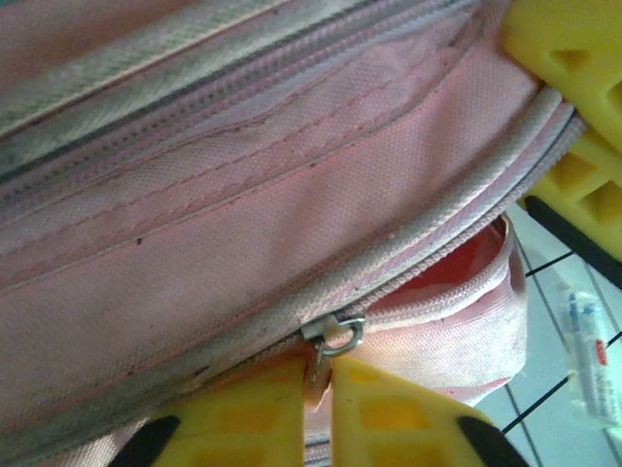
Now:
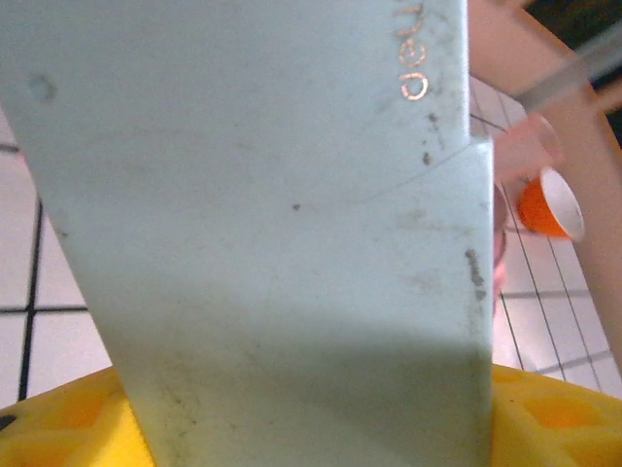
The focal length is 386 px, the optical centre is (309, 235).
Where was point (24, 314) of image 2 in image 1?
out of view
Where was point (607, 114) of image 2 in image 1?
out of view
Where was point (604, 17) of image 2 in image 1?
out of view
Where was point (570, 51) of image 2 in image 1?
out of view
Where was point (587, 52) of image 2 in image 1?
out of view
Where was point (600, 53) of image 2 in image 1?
out of view
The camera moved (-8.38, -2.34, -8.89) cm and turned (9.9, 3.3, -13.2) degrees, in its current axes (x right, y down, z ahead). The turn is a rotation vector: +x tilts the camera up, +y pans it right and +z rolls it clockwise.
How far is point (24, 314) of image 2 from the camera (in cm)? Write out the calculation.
In image 1: out of view, so can't triangulate
Estimated depth ≈ 21.1 cm
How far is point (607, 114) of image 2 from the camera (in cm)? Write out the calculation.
In image 1: out of view, so can't triangulate
Estimated depth ≈ 71.6 cm
